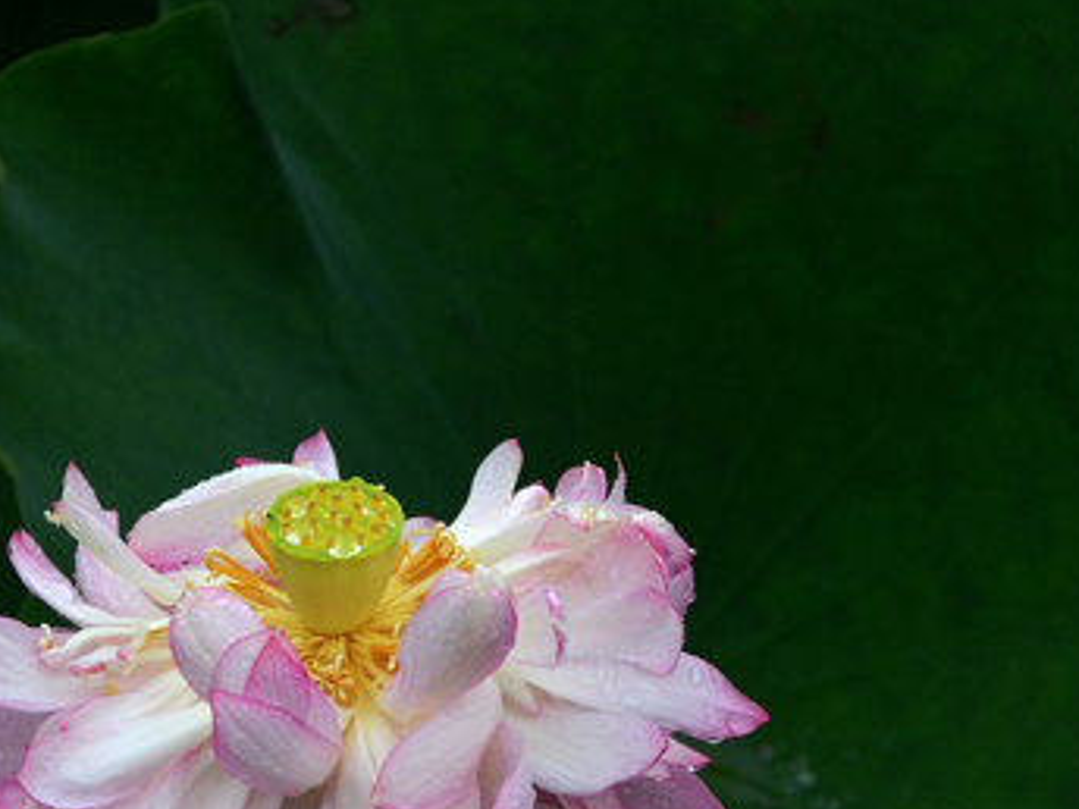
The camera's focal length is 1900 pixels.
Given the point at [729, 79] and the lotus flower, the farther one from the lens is the point at [729, 79].
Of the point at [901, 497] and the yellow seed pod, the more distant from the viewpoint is the point at [901, 497].
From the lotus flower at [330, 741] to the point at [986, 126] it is 32 cm.
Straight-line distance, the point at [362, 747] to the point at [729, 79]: 29 cm.
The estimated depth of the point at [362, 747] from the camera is 41 cm.
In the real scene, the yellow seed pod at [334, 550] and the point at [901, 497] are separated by 24 cm, point to point.
